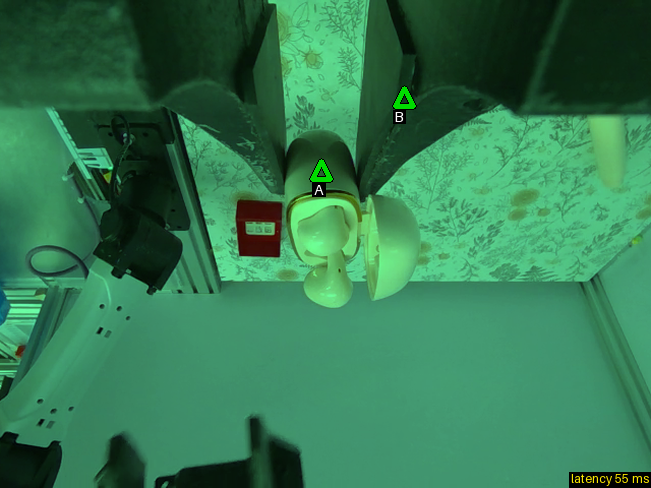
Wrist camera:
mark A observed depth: 5.0 inches
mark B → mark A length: 2.2 inches
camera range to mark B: 2.8 inches
